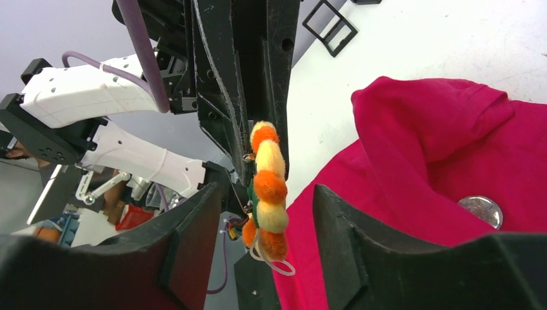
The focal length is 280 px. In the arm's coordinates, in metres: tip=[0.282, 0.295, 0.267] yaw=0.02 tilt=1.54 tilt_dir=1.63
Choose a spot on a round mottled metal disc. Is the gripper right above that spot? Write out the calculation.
Round mottled metal disc: at (479, 205)
Where the gripper would land: (265, 188)
Error right in the picture: about 0.044 m
Error up in the picture: about 0.056 m (measured in the arm's xy plane; from this camera angle, the point appears below the landing spot)
Picture right, in the arm's axes = (cos(yaw), sin(yaw)) = (cos(0.02), sin(0.02)) = (1.000, 0.020)
Picture up, in the arm's axes = (-sin(yaw), cos(yaw)) = (-0.020, 1.000)
Move = error right * picture right + error up * picture up = 0.044 * (1.000, 0.020) + 0.056 * (-0.020, 1.000) = (0.043, 0.057) m
Goal = tip + move = (0.282, 0.295) + (0.043, 0.057) = (0.325, 0.352) m
Length of the move = sqrt(0.043^2 + 0.057^2) = 0.071 m
Lined up (within 0.02 m)? 0.071 >= 0.02, so no
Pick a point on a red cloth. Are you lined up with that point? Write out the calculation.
Red cloth: at (451, 144)
Where the gripper would land: (265, 188)
Error right in the picture: about 0.050 m
Error up in the picture: about 0.114 m
Picture right, in the arm's axes = (cos(yaw), sin(yaw)) = (cos(0.02), sin(0.02)) = (1.000, 0.020)
Picture up, in the arm's axes = (-sin(yaw), cos(yaw)) = (-0.020, 1.000)
Move = error right * picture right + error up * picture up = 0.050 * (1.000, 0.020) + 0.114 * (-0.020, 1.000) = (0.048, 0.115) m
Goal = tip + move = (0.282, 0.295) + (0.048, 0.115) = (0.330, 0.410) m
Length of the move = sqrt(0.048^2 + 0.115^2) = 0.125 m
Lined up (within 0.02 m)? 0.125 >= 0.02, so no
